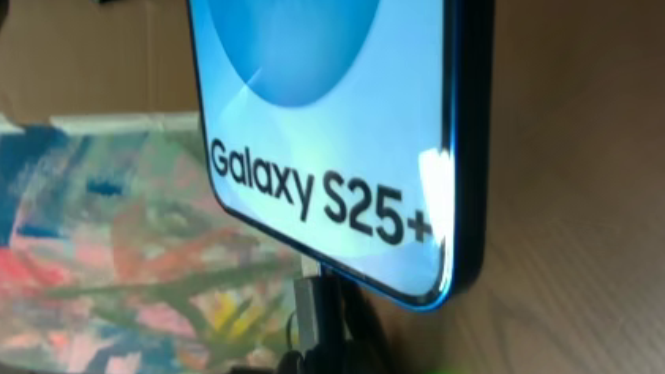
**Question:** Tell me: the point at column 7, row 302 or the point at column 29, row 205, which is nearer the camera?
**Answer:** The point at column 29, row 205.

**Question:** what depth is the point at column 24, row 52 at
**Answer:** 71.7 cm.

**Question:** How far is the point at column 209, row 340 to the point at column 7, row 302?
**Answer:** 48.9 cm.

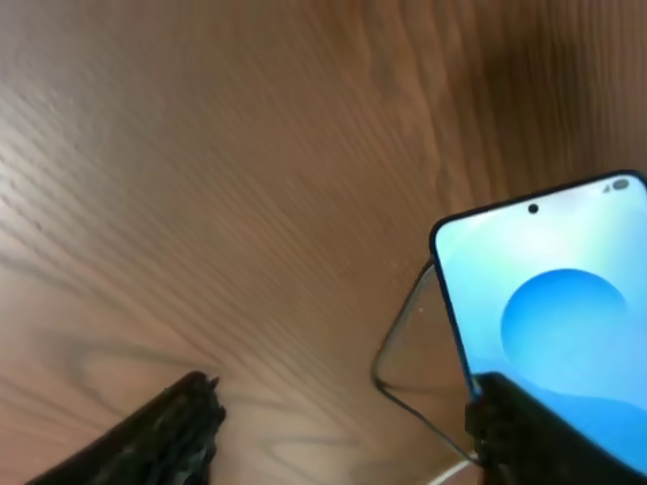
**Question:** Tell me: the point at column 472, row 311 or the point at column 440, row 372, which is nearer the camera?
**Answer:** The point at column 472, row 311.

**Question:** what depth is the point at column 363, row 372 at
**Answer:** 35.3 cm.

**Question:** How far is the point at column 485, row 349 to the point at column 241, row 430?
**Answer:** 25.5 cm.

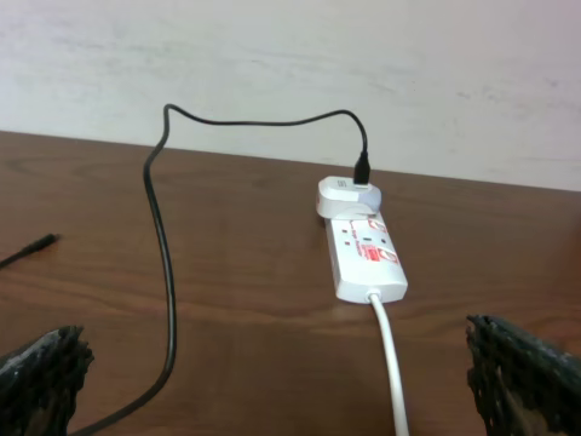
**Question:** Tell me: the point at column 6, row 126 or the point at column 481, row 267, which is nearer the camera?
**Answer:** The point at column 481, row 267.

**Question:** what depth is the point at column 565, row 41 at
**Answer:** 54.9 cm.

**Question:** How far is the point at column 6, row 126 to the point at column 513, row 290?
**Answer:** 70.8 cm.

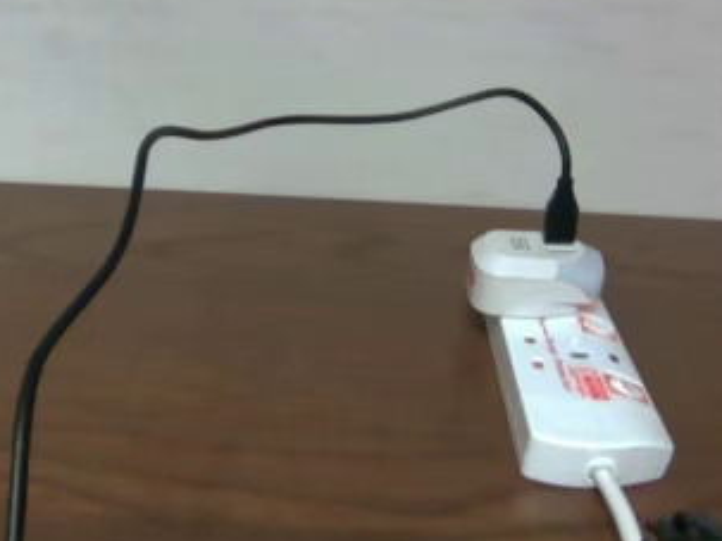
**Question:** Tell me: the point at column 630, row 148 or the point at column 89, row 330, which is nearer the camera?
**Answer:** The point at column 89, row 330.

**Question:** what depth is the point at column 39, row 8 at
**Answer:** 54.9 cm.

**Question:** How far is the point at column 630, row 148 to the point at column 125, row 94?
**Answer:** 38.4 cm.

